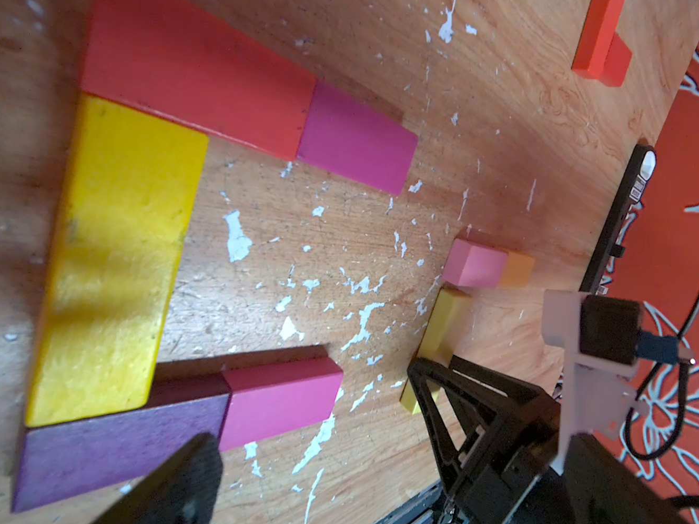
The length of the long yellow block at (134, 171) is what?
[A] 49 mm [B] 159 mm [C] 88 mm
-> [C] 88 mm
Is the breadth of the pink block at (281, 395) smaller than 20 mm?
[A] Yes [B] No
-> [B] No
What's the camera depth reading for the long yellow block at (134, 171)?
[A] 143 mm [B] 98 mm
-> [B] 98 mm
